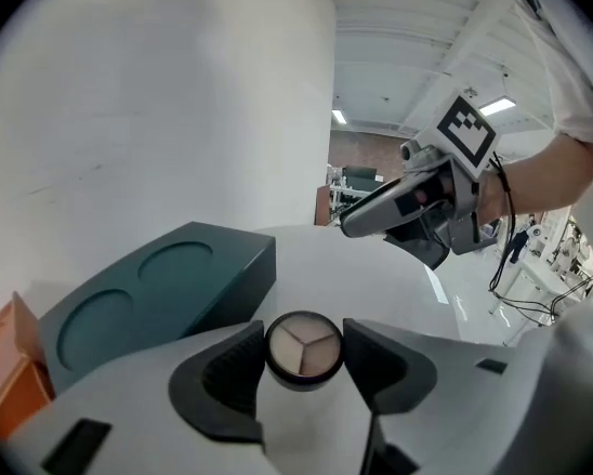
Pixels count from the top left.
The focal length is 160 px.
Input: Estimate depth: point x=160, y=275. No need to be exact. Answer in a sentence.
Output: Its depth is about 124 millimeters.
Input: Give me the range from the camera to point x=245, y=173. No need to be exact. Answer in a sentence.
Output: It's about 496 millimeters away.
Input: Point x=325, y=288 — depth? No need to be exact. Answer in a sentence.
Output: Point x=325, y=288 sits about 219 millimeters away.
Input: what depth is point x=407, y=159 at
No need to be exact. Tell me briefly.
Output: Roughly 170 millimeters from the viewpoint.
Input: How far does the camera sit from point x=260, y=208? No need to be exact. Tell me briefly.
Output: 618 millimeters, roughly.
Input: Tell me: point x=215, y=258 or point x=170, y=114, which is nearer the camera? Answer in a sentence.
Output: Point x=215, y=258 is the nearer one.
